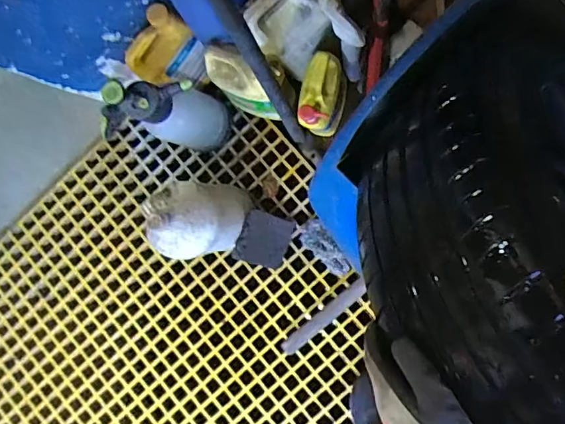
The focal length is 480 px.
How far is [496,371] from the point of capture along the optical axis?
40.2 cm

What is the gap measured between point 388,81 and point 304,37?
381mm

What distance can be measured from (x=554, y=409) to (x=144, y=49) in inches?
35.71

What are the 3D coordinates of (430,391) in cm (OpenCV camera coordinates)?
(13.3, 15.9, 42.1)

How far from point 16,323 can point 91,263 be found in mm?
1138

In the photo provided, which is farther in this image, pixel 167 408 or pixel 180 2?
pixel 180 2

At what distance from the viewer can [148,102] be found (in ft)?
2.964

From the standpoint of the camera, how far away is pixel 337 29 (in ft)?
2.820

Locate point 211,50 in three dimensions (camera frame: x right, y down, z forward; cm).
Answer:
(-12.4, -30.3, 91.9)

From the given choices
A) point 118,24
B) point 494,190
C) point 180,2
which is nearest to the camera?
point 494,190

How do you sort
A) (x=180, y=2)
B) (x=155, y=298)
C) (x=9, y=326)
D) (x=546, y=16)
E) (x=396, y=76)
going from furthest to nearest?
(x=9, y=326)
(x=180, y=2)
(x=546, y=16)
(x=396, y=76)
(x=155, y=298)

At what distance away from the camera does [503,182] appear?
39.9cm

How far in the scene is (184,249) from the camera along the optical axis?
3.084ft

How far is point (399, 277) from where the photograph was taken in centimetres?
47.9

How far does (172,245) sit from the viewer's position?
3.143 ft

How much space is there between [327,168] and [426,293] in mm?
277

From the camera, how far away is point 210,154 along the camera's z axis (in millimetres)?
1205

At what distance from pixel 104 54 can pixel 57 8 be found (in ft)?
0.516

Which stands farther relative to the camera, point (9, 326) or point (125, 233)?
point (9, 326)

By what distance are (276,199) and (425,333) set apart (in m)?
0.707

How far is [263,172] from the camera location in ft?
3.777

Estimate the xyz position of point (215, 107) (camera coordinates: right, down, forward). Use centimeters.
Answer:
(-14.3, -23.8, 112.5)

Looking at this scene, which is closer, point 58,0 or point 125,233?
point 125,233
